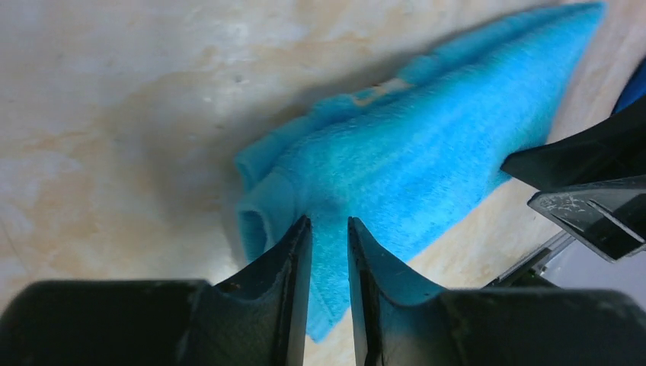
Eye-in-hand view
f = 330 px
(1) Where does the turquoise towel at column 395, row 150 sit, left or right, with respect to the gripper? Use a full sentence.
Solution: The lateral correction needed for the turquoise towel at column 395, row 150 is to the right.
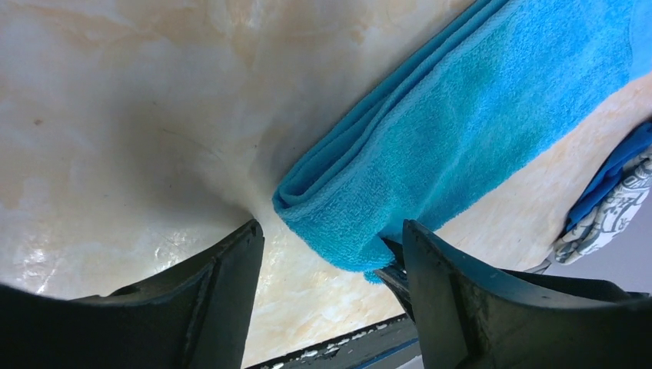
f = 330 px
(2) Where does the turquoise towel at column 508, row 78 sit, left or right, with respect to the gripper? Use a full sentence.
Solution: The lateral correction needed for the turquoise towel at column 508, row 78 is to the right.
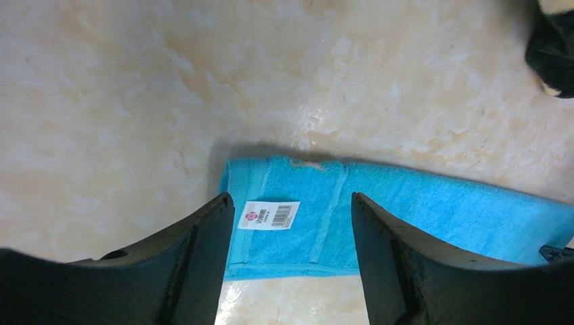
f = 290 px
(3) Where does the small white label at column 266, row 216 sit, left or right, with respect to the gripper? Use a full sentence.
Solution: The lateral correction needed for the small white label at column 266, row 216 is to the left.
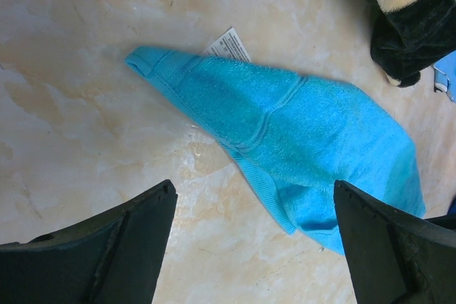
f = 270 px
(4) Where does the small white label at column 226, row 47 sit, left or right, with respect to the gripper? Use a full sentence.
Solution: The lateral correction needed for the small white label at column 226, row 47 is to the left.
